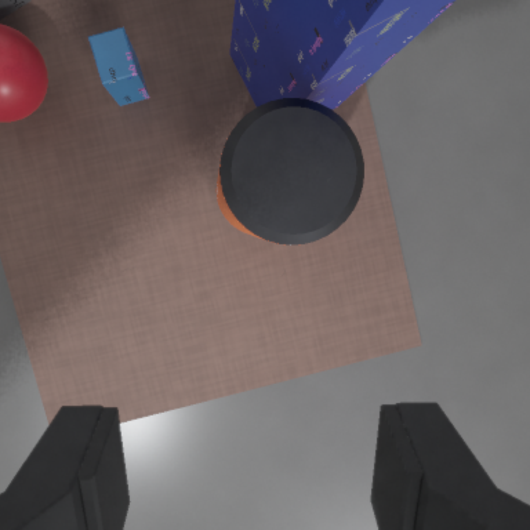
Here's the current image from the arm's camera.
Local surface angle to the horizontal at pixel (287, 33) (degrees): 90
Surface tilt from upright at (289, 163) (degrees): 90
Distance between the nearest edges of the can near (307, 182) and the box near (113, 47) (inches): 2.3
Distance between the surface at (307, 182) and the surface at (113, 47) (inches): 5.3
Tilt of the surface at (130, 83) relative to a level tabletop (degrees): 89
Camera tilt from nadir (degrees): 8
